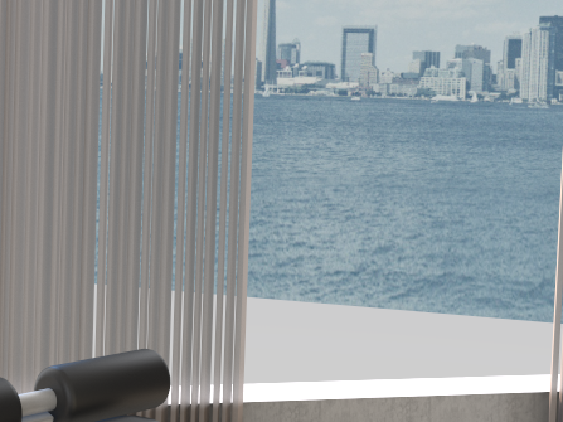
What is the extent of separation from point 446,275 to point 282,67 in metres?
7.49

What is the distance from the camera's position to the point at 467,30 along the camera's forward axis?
31386 millimetres

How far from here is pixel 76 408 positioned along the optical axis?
55.2 inches

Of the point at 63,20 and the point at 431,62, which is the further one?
the point at 431,62

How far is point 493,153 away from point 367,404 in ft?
95.1

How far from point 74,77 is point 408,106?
29.5 metres

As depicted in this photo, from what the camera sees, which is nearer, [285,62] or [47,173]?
[47,173]

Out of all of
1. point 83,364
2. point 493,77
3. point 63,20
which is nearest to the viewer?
point 83,364

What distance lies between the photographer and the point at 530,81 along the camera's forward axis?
3121cm

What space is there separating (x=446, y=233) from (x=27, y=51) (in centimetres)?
2974

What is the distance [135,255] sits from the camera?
2.88 metres

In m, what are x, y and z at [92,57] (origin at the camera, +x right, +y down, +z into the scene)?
(-0.47, -0.39, 2.77)

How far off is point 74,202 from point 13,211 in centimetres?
16

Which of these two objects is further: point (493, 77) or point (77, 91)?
point (493, 77)

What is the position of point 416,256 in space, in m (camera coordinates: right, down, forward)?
(3.76, 1.26, 32.26)

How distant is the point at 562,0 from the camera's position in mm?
30874

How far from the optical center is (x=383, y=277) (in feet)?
107

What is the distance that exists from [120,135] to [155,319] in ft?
1.61

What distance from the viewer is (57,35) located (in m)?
2.74

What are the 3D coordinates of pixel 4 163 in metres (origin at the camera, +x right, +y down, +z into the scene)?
(-0.69, -0.12, 2.73)

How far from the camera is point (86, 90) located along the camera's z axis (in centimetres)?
278

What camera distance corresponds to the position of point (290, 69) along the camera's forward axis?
1276 inches

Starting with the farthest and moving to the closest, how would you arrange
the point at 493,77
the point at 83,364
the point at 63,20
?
1. the point at 493,77
2. the point at 63,20
3. the point at 83,364
